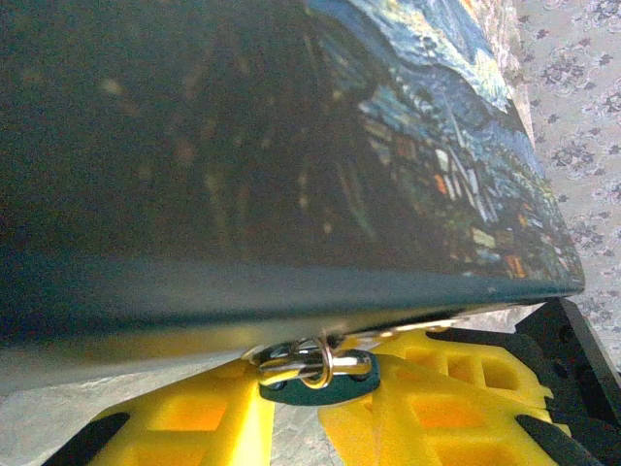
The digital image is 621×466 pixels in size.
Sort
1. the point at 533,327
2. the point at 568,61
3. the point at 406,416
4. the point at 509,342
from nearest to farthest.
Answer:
the point at 406,416, the point at 509,342, the point at 533,327, the point at 568,61

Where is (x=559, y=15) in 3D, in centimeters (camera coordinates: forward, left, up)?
(50.2, -32.5, 29.1)

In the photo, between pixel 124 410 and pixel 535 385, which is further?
pixel 535 385

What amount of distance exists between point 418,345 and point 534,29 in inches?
22.83

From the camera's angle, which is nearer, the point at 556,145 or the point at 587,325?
the point at 587,325

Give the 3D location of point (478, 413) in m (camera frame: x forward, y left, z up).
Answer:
(0.065, -0.028, -0.031)

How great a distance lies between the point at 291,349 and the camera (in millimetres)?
75

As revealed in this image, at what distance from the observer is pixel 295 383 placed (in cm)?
7.8

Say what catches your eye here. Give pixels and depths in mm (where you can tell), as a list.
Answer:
- box [292, 146]
- padlock [338, 391]: 81 mm

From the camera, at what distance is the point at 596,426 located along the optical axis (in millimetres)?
107

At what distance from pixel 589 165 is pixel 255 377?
0.605 meters

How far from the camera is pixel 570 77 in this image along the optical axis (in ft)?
1.676

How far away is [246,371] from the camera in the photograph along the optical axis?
0.078m

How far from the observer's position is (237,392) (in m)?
0.070

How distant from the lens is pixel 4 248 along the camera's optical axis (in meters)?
0.028

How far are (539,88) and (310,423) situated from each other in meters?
0.566

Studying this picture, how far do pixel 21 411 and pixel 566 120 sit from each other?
2.088 feet

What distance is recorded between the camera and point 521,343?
0.125m
